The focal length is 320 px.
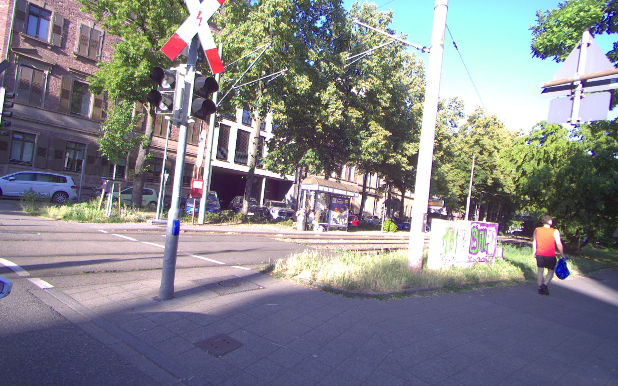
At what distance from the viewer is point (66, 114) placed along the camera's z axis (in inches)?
837

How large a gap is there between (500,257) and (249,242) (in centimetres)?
809

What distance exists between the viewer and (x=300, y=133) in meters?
22.1

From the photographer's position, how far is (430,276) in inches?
272

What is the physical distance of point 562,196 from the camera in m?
20.6

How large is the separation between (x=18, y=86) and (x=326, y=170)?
1963 centimetres

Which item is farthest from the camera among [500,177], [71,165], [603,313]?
[500,177]

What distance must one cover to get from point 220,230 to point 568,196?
21825mm

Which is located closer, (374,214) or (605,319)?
(605,319)

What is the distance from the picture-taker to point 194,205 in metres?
13.4

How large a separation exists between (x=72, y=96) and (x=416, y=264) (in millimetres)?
28349

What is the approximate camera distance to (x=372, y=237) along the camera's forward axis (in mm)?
19748

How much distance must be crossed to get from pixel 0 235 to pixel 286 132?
15447 mm

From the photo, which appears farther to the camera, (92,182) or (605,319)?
(92,182)

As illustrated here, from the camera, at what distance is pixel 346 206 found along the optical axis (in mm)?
20614

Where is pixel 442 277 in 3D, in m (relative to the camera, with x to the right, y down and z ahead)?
(2.87, 1.59, 6.91)

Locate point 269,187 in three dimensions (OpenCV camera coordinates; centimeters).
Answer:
(-489, -160, 3771)

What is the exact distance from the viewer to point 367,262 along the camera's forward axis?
290 inches

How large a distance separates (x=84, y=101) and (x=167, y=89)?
79.3 ft

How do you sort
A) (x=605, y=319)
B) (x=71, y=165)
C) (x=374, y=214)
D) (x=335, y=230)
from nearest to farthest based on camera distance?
1. (x=605, y=319)
2. (x=335, y=230)
3. (x=71, y=165)
4. (x=374, y=214)

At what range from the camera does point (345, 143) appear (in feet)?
63.9

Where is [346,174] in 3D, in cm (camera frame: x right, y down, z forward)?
(505, -364, 4460)
